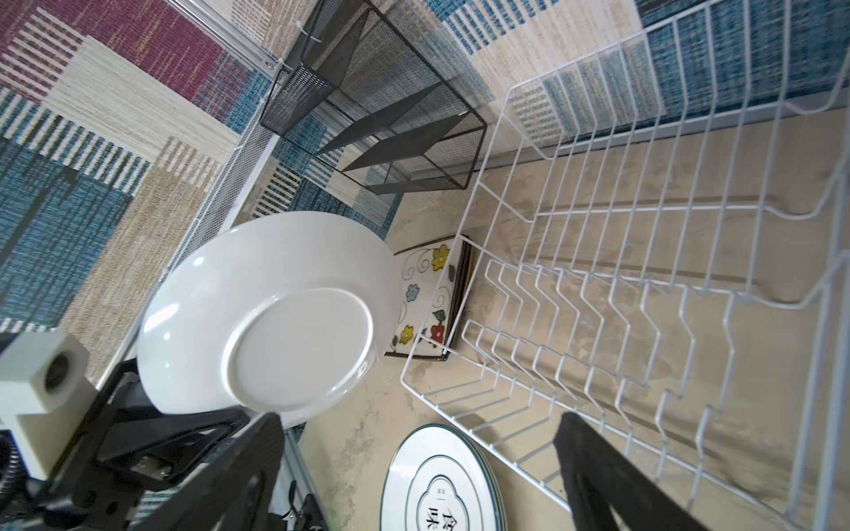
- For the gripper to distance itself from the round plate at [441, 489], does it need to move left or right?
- Left
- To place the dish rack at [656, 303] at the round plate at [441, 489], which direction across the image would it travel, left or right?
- Left
